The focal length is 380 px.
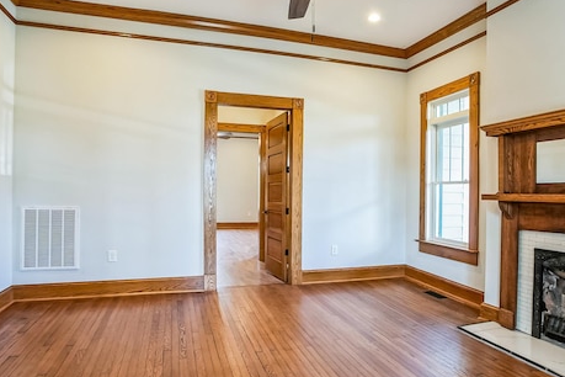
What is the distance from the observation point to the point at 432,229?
4.85 metres

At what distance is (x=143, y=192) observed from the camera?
447cm

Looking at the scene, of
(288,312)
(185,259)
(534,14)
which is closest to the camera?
(534,14)

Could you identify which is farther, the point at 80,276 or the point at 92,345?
the point at 80,276

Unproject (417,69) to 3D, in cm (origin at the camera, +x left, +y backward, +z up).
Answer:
(-189, -509, 165)

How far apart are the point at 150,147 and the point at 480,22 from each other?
12.9 feet

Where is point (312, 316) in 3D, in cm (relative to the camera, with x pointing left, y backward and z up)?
(-30, -372, -125)

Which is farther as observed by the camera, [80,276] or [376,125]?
[376,125]

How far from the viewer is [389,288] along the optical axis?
4696mm

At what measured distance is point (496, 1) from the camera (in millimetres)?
3434

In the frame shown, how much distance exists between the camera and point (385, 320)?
11.7 ft

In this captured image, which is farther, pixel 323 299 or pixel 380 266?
pixel 380 266

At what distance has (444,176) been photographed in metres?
4.66

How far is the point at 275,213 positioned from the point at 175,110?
196 centimetres

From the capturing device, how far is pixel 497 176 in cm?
341

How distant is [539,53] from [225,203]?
968 centimetres

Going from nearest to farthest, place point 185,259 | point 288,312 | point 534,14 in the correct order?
point 534,14 < point 288,312 < point 185,259

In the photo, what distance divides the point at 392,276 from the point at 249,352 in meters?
2.96

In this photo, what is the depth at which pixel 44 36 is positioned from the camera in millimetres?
4195

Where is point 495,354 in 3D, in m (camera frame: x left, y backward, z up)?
(-1.63, -2.80, -1.26)

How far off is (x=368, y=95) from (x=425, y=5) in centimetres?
146

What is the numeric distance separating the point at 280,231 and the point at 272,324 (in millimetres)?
1847

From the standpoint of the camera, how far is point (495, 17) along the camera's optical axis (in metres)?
3.45
